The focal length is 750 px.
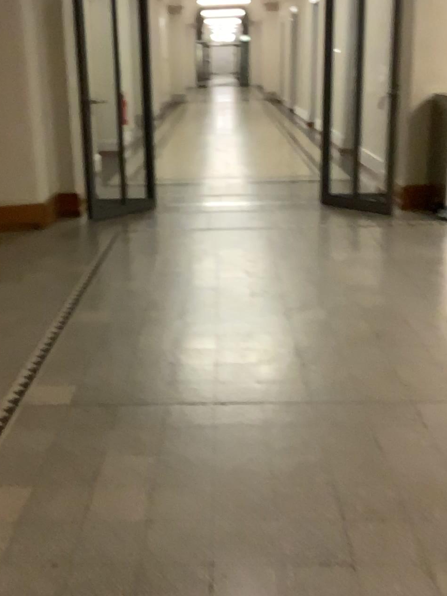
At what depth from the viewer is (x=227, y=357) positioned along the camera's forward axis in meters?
3.63

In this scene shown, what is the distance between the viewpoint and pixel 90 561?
2.19m

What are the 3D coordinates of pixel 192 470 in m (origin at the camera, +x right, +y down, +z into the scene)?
(-0.11, 0.59, 2.66)

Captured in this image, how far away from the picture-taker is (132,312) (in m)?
4.27

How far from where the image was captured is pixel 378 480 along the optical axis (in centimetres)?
259

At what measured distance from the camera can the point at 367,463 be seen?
270 cm

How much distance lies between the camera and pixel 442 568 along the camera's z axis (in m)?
2.16

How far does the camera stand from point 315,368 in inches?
138

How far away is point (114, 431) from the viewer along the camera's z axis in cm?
293

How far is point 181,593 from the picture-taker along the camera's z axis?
2071 millimetres

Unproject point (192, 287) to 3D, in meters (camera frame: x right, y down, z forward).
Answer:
(-0.19, -0.07, 4.67)

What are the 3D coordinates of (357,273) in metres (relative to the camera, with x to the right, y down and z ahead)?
(0.86, -0.16, 4.89)

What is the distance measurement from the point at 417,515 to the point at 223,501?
60 centimetres
